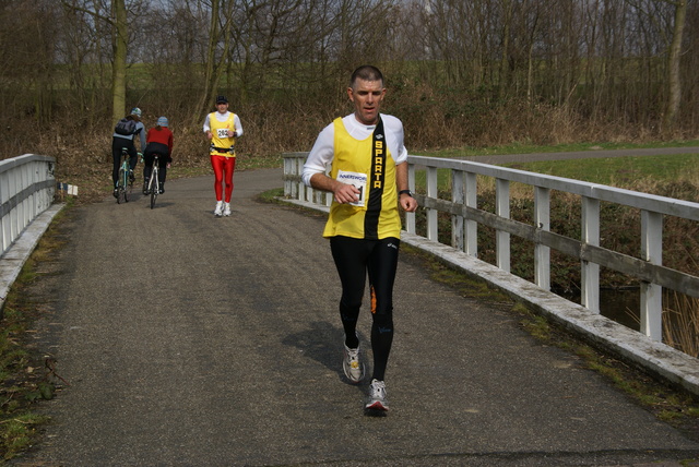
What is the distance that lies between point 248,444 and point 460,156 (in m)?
26.4

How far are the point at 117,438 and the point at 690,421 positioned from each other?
2899mm

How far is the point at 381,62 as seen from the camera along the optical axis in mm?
38062

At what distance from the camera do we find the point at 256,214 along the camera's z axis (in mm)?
16109

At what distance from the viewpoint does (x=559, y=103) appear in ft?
141

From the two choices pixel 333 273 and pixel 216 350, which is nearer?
pixel 216 350

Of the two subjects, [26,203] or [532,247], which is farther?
[532,247]

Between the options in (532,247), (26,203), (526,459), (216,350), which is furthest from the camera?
(532,247)

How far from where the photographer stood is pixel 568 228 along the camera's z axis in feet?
52.3

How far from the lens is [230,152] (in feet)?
50.8

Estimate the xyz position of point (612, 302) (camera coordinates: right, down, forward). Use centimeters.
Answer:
(377, 100, 1451)

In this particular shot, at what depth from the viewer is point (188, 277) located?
9.72 metres

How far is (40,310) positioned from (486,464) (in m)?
4.82

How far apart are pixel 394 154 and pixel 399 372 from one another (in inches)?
55.7

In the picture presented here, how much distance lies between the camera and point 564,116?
37.7 metres

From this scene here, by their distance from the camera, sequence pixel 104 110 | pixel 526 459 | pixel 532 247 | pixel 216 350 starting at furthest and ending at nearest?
1. pixel 104 110
2. pixel 532 247
3. pixel 216 350
4. pixel 526 459

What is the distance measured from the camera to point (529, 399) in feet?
18.3

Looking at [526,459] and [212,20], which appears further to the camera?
[212,20]

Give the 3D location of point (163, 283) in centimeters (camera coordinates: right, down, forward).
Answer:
(-174, 46, 943)

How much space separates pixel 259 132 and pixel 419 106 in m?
5.95

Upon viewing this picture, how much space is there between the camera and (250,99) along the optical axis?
3950 cm

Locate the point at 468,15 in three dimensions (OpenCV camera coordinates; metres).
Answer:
(4.97, -9.14, 42.38)

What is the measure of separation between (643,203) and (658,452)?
2.34m
